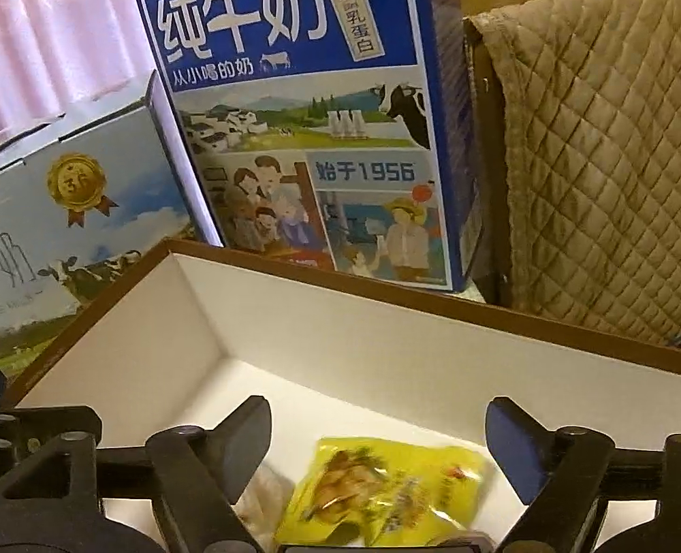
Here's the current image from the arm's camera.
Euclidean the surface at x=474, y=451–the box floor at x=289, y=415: 130 mm
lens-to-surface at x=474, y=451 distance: 283 mm
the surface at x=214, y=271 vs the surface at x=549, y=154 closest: The surface at x=214, y=271
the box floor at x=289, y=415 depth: 344 mm
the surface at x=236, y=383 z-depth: 378 mm
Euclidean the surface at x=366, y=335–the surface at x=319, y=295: 34 mm
